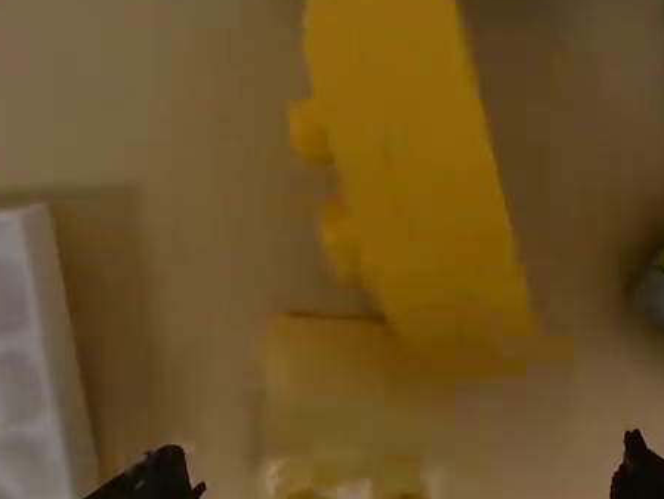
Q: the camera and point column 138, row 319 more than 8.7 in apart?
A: No.
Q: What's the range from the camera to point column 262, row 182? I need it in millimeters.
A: Roughly 109 mm.
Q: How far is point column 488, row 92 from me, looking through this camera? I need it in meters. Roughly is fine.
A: Roughly 0.11 m.
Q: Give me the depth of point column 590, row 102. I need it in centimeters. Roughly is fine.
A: Roughly 11 cm.
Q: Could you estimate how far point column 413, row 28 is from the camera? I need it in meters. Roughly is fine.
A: Roughly 0.07 m.
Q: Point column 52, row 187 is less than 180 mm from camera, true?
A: Yes.
